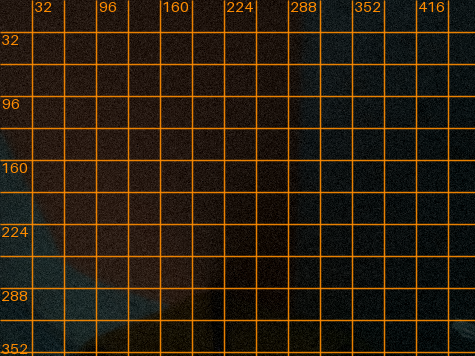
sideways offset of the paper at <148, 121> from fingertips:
1.6 centimetres left
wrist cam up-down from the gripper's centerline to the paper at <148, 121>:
5.3 centimetres up
